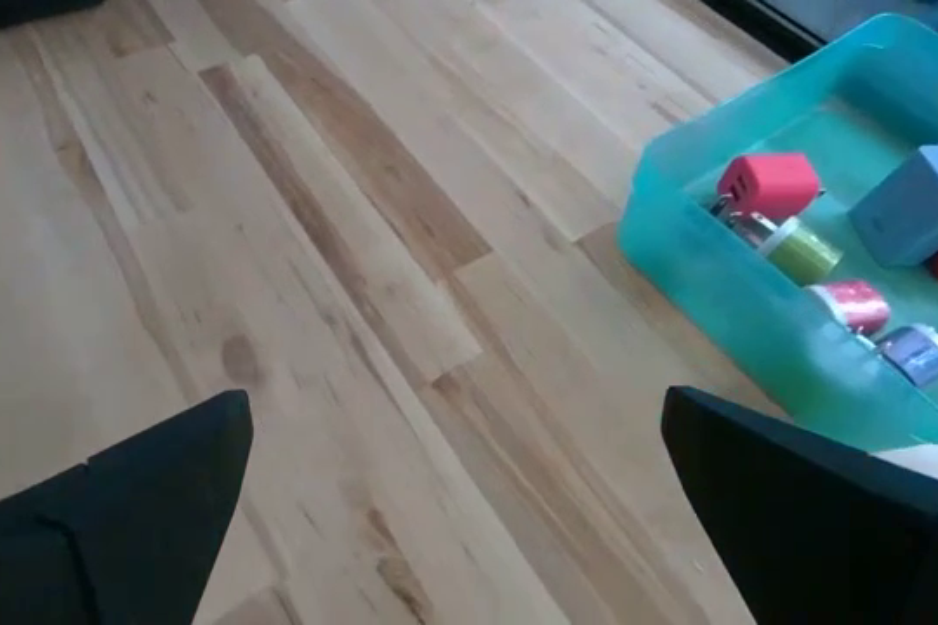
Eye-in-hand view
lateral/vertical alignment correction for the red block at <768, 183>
right: 0.193 m and up: 0.012 m
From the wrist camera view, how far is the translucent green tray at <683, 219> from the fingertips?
roughly 0.219 m
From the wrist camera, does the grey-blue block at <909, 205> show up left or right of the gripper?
right
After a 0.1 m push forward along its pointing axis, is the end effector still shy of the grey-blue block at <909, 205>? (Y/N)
Y
